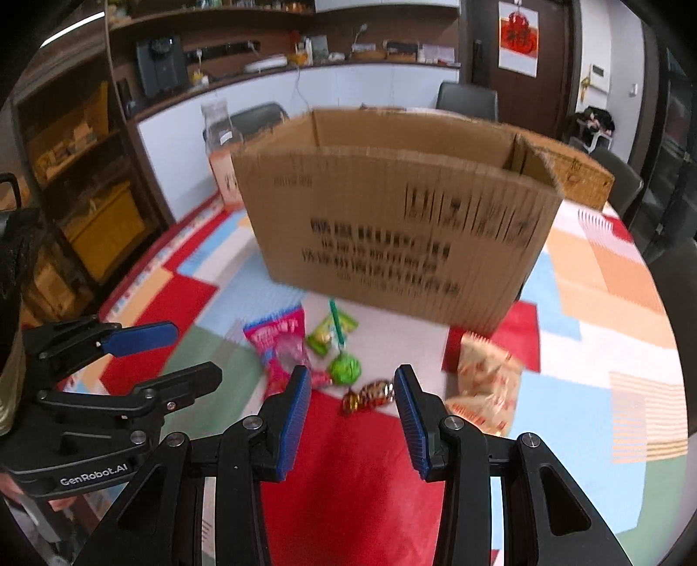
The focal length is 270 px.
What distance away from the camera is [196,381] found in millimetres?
121

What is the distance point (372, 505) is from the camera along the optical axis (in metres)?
0.145

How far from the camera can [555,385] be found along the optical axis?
0.184 m

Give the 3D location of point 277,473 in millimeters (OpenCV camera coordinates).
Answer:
(-21, 50, 63)

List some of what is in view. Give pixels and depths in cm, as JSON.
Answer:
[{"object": "crinkled bag", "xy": [484, 383], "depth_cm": 16.3}]

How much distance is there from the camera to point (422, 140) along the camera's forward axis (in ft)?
0.778

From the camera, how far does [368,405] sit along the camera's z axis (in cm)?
18.9

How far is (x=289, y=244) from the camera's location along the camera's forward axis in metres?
0.223

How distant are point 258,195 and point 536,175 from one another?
0.712 ft

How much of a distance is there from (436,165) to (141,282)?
0.399m

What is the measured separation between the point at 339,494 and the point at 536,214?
218 mm

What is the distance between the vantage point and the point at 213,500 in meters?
0.144

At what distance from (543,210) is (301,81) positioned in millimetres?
1711

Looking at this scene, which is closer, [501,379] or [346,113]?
[501,379]

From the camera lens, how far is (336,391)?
0.204 m

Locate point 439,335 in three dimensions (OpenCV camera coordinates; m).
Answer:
(0.078, 0.031, 0.231)

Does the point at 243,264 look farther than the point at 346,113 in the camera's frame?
Yes

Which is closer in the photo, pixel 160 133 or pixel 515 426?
pixel 515 426
